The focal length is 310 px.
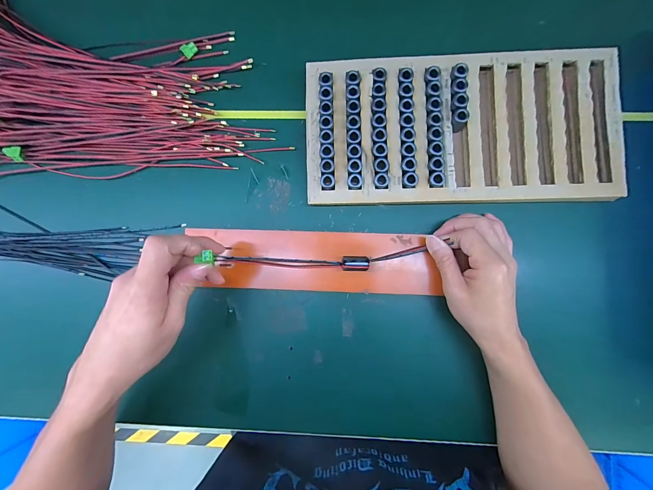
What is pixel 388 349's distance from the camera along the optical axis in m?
0.38

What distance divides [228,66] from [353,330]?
0.37 meters

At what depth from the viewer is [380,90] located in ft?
1.17

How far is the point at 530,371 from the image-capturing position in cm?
30.7

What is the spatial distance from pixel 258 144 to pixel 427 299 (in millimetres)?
284

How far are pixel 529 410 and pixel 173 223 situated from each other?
1.469 feet

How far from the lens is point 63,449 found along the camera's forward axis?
0.26 meters

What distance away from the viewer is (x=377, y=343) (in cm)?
37.9

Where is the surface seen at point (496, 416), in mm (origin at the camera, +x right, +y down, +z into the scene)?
(188, 190, 339)

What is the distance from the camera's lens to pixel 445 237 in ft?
1.11

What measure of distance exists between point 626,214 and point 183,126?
53.9cm

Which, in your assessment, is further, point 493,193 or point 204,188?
point 204,188

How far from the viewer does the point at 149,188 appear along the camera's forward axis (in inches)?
15.50

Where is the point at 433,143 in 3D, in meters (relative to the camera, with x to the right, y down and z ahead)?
(0.122, -0.116, 0.348)

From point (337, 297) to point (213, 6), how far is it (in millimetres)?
436

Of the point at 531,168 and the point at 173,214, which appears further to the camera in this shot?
the point at 173,214

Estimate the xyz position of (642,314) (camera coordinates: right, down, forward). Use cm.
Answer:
(36.1, 8.0, 35.0)

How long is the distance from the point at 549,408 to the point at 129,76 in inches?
23.97

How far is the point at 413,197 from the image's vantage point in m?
0.36

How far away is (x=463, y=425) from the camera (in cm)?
35.5
